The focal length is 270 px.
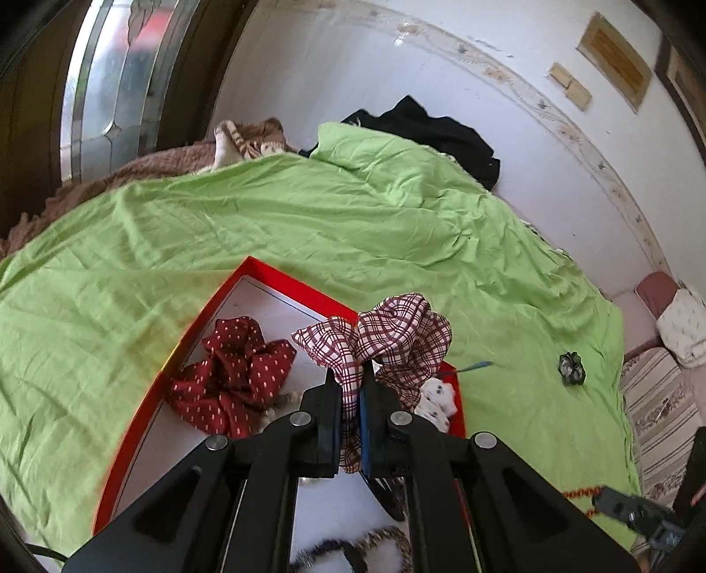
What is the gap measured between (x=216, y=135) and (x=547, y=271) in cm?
78.3

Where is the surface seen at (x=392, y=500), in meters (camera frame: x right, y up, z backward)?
(0.029, -0.146, -0.152)

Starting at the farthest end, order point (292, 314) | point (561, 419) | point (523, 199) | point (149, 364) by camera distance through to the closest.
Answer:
point (523, 199) → point (561, 419) → point (292, 314) → point (149, 364)

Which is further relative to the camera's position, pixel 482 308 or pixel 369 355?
pixel 482 308

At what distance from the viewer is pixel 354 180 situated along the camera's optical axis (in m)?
0.510

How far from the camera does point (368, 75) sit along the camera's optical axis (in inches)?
25.00

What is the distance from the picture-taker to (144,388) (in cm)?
13.9

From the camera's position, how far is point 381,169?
52.8 cm

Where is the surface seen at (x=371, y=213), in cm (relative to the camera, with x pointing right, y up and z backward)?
(3.5, 13.7, -44.0)

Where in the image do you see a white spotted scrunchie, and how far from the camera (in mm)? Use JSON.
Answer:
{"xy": [437, 397], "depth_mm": 220}

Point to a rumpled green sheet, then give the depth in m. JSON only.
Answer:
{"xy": [309, 212], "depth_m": 0.403}

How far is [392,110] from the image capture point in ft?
1.898

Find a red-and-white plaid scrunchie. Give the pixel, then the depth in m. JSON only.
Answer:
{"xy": [397, 335], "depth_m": 0.112}

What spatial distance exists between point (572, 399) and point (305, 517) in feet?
2.090

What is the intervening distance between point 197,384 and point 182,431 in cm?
3.9

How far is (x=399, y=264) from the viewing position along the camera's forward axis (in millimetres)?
433

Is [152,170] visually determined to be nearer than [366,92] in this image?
Yes

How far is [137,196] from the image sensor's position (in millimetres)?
237

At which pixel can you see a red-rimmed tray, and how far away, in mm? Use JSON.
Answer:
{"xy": [283, 280], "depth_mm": 253}

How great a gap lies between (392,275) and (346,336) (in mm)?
306

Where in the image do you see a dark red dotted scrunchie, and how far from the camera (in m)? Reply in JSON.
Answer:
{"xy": [230, 375], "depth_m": 0.154}

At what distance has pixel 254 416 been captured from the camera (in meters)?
0.153
